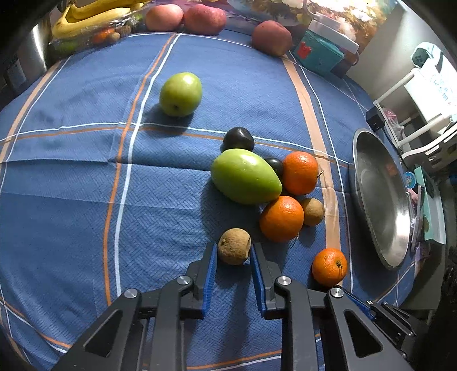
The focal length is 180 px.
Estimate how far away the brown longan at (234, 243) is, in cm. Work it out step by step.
Actual size ≈ 2.6 cm
Edges: (230, 265), (237, 228)
Size in pixels = √((237 − 230)² + (265 − 228)²) = 38 px
Distance = focal length × actual size ÷ size in pixels = 180 × 2.6 ÷ 38 = 12.3 cm
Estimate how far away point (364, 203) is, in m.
0.153
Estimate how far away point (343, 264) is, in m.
0.129
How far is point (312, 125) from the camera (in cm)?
20.0
